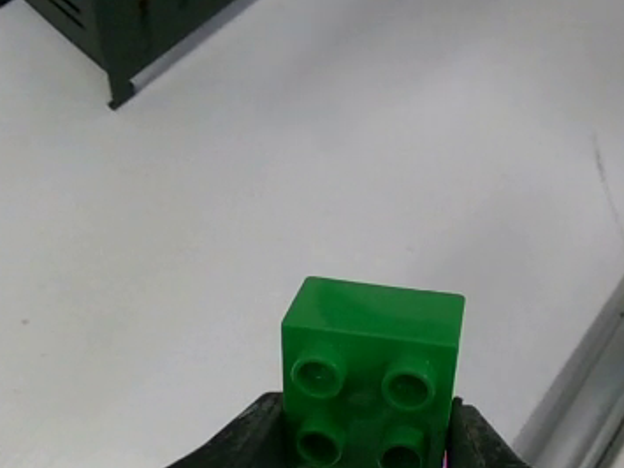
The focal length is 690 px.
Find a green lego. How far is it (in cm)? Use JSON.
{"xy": [370, 351], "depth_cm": 12.6}
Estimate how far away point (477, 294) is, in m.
0.487
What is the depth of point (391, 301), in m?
0.135
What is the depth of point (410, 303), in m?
0.135
